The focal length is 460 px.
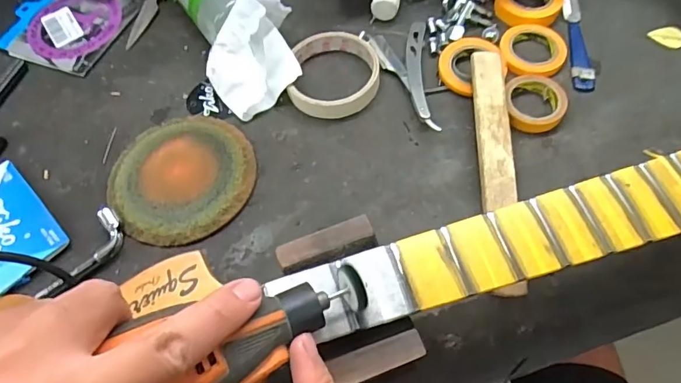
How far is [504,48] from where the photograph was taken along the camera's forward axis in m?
0.420

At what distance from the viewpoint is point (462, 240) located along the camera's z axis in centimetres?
27.6

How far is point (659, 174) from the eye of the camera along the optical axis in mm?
292

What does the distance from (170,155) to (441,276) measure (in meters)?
0.247

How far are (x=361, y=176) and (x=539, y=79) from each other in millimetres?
177

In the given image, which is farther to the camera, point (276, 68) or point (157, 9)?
point (157, 9)

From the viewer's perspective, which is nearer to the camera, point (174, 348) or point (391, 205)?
point (174, 348)

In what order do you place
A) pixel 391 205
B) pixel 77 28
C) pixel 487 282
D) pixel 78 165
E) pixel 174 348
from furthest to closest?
pixel 77 28 → pixel 78 165 → pixel 391 205 → pixel 487 282 → pixel 174 348

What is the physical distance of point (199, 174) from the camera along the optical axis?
0.375 metres

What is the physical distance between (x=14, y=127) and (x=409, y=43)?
374 millimetres

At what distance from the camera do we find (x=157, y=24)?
0.480 metres

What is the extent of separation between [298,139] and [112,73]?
204 millimetres

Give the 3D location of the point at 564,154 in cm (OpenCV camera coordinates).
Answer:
(18.1, -3.0, 37.4)

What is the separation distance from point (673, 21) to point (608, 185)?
254 mm

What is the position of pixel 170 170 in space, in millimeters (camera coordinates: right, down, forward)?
(-139, -17, 380)

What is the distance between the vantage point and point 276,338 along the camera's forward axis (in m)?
0.223

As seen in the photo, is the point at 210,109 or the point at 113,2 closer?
the point at 210,109

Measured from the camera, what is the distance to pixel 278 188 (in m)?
0.380

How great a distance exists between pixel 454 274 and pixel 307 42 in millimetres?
266

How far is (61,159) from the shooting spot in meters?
0.408

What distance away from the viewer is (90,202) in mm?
385

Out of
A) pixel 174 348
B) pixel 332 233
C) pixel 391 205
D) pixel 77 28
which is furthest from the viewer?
pixel 77 28

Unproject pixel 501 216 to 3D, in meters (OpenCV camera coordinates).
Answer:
(0.098, 0.015, 0.282)
